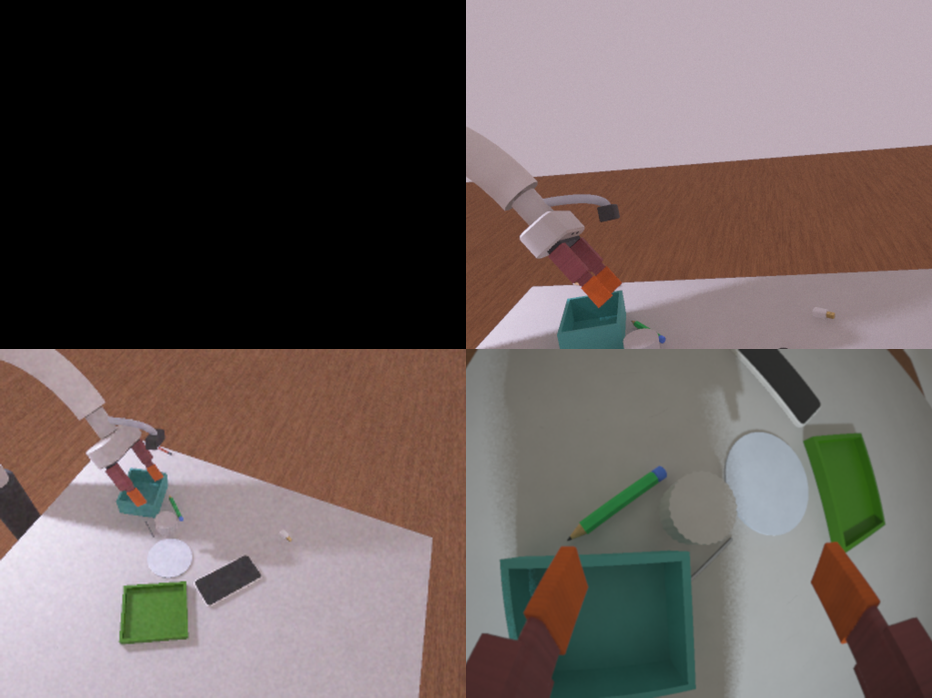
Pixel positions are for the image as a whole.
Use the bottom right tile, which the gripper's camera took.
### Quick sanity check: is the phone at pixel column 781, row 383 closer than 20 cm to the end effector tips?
No

